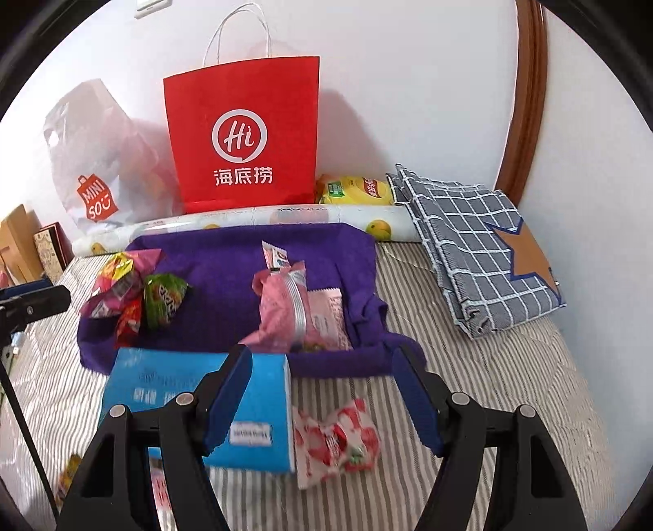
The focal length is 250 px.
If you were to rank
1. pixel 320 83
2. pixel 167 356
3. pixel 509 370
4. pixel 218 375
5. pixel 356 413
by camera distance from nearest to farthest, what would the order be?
pixel 218 375
pixel 167 356
pixel 356 413
pixel 509 370
pixel 320 83

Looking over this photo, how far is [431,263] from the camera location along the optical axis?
14.18 inches

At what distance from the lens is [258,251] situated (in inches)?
13.42

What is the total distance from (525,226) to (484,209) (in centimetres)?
9.6

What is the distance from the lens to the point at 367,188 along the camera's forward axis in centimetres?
43.8

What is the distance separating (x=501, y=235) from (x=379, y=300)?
0.30 meters

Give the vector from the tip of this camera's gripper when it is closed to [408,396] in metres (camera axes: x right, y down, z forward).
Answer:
(0.032, 0.007, -0.042)

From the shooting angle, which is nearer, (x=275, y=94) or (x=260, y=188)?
(x=275, y=94)

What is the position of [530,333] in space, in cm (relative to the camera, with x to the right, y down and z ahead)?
(30.0, 7.2, 26.5)

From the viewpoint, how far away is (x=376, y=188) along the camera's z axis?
44.2 cm

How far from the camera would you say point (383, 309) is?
0.25m

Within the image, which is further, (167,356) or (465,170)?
(465,170)

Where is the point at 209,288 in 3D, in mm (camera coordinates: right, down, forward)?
(-141, 5, 292)

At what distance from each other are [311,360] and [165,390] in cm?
11.8

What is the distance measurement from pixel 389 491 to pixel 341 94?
55.9cm

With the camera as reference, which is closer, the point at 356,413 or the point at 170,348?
the point at 356,413

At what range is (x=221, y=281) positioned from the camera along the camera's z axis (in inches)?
11.88

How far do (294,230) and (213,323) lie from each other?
6.63 inches

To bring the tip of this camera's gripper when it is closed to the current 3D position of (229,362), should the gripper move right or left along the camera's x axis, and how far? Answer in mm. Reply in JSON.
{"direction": "left", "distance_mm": 38}

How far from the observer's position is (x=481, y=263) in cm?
30.7

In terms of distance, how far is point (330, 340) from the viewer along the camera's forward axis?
231mm

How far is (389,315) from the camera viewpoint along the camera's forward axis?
0.28 metres

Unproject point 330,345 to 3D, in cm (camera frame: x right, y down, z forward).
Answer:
(0.7, 5.6, 22.7)

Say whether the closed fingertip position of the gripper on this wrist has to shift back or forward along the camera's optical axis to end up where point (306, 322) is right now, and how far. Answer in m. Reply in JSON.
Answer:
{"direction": "forward", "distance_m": 0.069}

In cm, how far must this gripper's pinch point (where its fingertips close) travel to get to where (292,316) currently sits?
6.9

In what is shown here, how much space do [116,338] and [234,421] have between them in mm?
182

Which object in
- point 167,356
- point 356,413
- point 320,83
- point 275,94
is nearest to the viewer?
point 167,356
